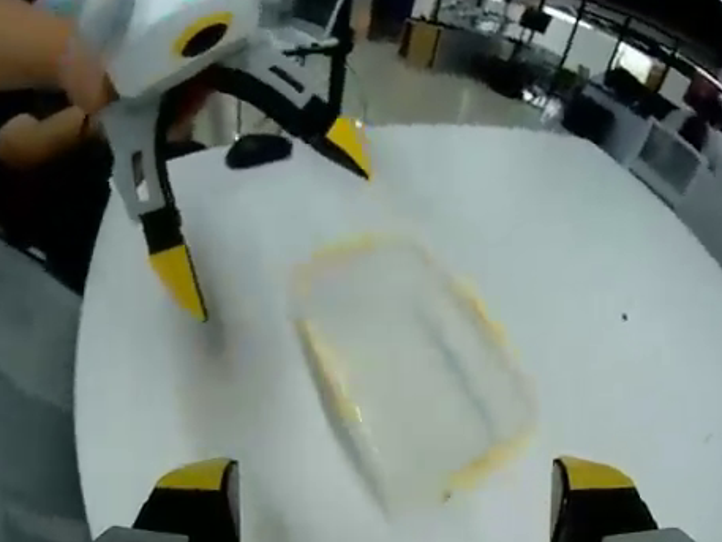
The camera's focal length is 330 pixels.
estimated depth of the container located at (411, 367) - 258 mm.
the spot at pixel (537, 155) camera depth - 607 mm.
Euclidean the container located at (411, 367)–the black mouse located at (261, 152) - 365 mm.
the spot at pixel (626, 398) depth - 241 mm.
farther target (the spot at pixel (443, 173), the spot at pixel (569, 312)) - The spot at pixel (443, 173).
depth at the black mouse located at (261, 152) - 449 mm.
depth reading for the spot at pixel (468, 245) - 368 mm.
camera range to the spot at pixel (373, 259) - 338 mm.
